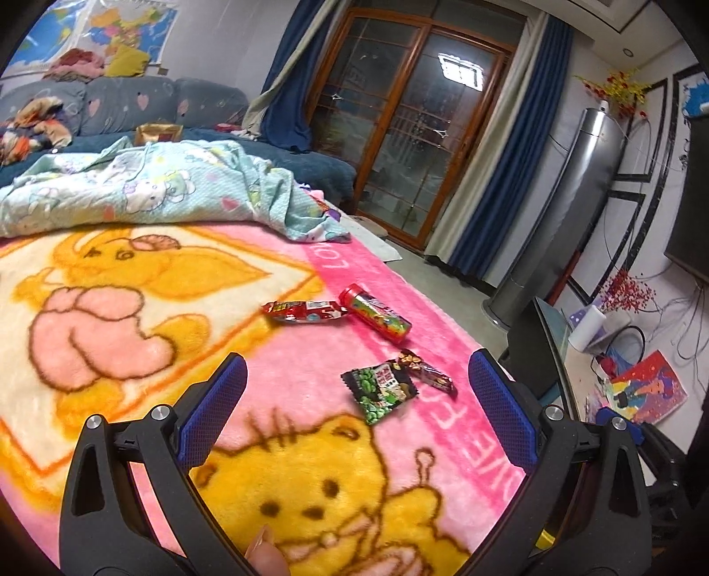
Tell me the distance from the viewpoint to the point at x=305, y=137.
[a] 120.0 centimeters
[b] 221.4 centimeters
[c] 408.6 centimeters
b
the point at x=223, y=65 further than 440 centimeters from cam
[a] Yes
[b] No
b
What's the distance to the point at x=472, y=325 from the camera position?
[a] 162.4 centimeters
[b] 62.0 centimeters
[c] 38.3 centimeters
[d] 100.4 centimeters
a
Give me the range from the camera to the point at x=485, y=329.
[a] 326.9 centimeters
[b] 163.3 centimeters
b
